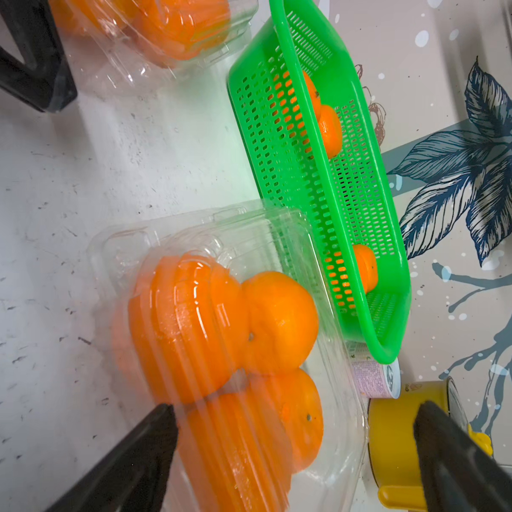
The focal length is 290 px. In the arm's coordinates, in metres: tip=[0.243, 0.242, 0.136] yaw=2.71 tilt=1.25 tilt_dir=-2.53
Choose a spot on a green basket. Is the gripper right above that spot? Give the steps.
Green basket: at (368, 315)
Going straight down, the gripper lands at: (104, 415)
Gap right in the picture ≈ 0.164 m
Gap up in the picture ≈ 0.080 m
Picture right, in the arm's axes = (cos(yaw), sin(yaw)) = (cos(2.71), sin(2.71)) = (-0.908, 0.418)
Picture up, in the arm's axes = (-sin(yaw), cos(yaw)) = (-0.418, -0.908)
Move = gap right × picture right + gap up × picture up = 0.164 × (-0.908, 0.418) + 0.080 × (-0.418, -0.908) = (-0.182, -0.004) m
New position = tip + move = (0.243, 0.242) + (-0.182, -0.004) = (0.061, 0.238) m
Distance to move = √((-0.182)² + (-0.004)²) = 0.182 m
Lined up (within 0.02 m)? 0.182 ≥ 0.02, so no
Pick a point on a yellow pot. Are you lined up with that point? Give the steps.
Yellow pot: at (391, 414)
Going straight down, the gripper lands at: (104, 415)
Gap right in the picture ≈ 0.393 m
Gap up in the picture ≈ 0.008 m
Picture right, in the arm's axes = (cos(yaw), sin(yaw)) = (cos(2.71), sin(2.71)) = (-0.908, 0.418)
Picture up, in the arm's axes = (-sin(yaw), cos(yaw)) = (-0.418, -0.908)
Move = gap right × picture right + gap up × picture up = 0.393 × (-0.908, 0.418) + 0.008 × (-0.418, -0.908) = (-0.360, 0.157) m
New position = tip + move = (0.243, 0.242) + (-0.360, 0.157) = (-0.117, 0.399) m
Distance to move = √((-0.360)² + 0.157²) = 0.393 m
Lined up (within 0.02 m)? 0.393 ≥ 0.02, so no
